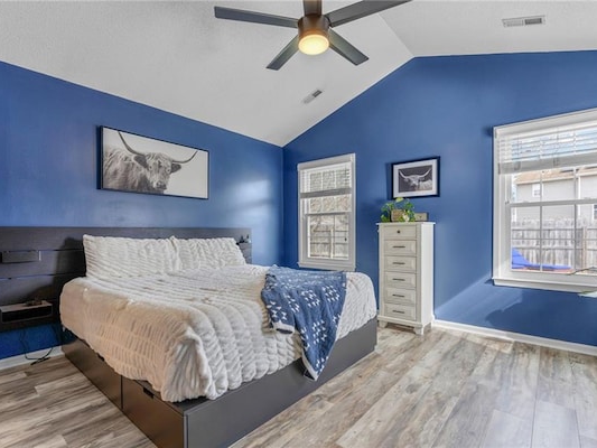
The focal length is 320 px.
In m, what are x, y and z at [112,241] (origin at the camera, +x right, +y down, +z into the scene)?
(-1.73, 0.16, 2.92)

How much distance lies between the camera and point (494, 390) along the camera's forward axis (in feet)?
7.69

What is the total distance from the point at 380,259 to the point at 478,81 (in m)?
2.20

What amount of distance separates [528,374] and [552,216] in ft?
5.27

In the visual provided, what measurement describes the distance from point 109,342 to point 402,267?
116 inches

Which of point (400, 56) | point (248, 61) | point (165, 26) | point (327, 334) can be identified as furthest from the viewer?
point (400, 56)

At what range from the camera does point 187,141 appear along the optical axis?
3948mm

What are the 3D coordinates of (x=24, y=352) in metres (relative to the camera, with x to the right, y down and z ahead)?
(-2.35, 1.10, 2.64)

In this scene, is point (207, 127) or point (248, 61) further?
point (207, 127)

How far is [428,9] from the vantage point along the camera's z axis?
114 inches

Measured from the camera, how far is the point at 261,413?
184cm

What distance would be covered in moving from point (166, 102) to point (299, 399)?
3267 millimetres

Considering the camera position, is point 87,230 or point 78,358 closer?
point 78,358

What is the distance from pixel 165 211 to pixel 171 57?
164 cm

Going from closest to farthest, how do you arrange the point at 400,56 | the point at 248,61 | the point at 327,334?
the point at 327,334, the point at 248,61, the point at 400,56

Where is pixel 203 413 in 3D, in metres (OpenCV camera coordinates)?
(-0.46, 0.91, 1.53)

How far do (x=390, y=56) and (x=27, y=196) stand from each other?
13.2 ft

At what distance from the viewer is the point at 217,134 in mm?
4313

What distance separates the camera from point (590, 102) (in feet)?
10.1

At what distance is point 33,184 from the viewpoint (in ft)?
8.85

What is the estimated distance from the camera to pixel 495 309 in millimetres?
3507

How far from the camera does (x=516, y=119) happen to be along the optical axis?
3410 mm
